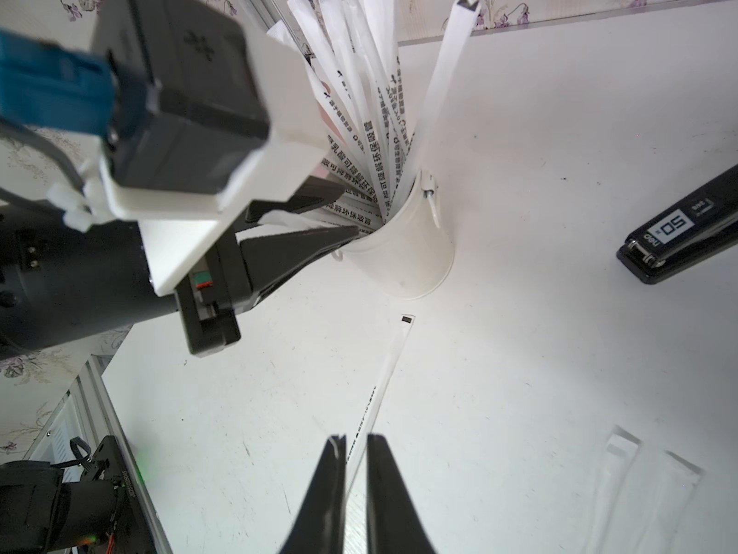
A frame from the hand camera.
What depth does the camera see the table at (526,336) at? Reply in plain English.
The image puts the table at (526,336) at a depth of 26.4 centimeters.
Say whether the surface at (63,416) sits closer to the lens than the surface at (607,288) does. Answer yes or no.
No
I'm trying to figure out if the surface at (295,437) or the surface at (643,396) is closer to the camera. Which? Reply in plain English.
Of the surface at (295,437) and the surface at (643,396), the lower depth value goes to the surface at (643,396).
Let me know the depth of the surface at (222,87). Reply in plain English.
From where the picture was taken, the surface at (222,87) is about 6.2 centimeters away.
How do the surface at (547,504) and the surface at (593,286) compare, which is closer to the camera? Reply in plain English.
Between the surface at (547,504) and the surface at (593,286), the lens is nearest to the surface at (547,504).
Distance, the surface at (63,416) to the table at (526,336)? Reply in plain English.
The direct distance between the surface at (63,416) and the table at (526,336) works out to 76.7 centimeters.
